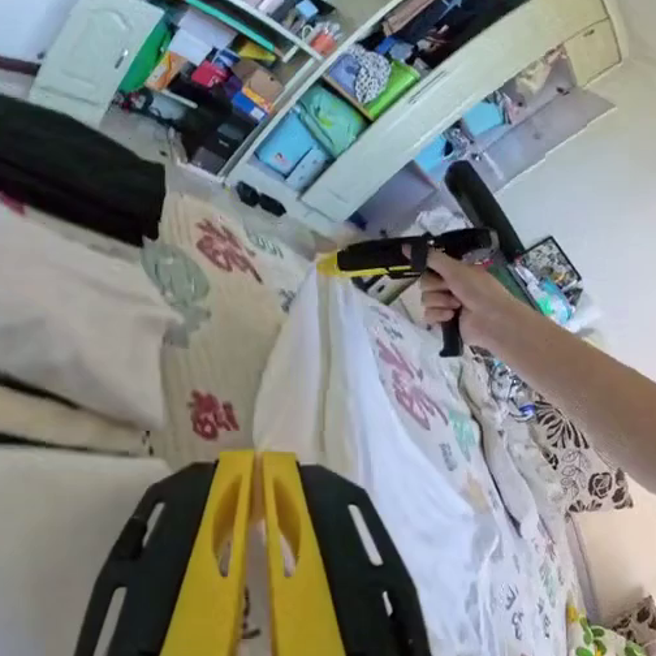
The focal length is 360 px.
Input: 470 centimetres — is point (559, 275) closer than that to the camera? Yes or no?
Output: Yes
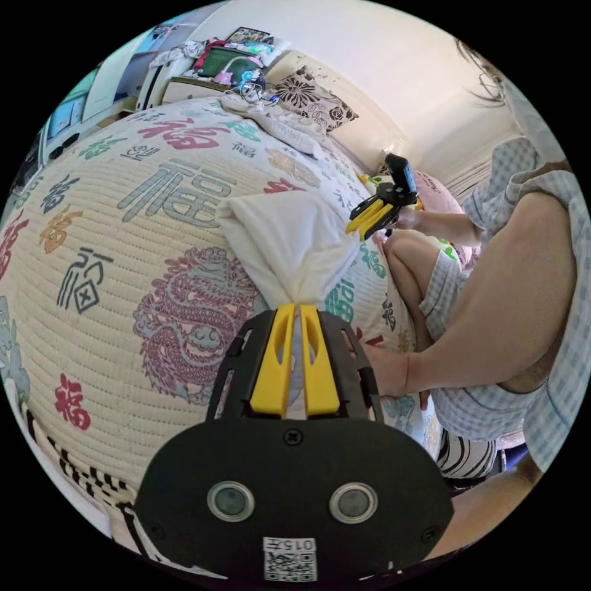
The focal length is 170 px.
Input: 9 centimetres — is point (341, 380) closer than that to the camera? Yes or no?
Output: Yes
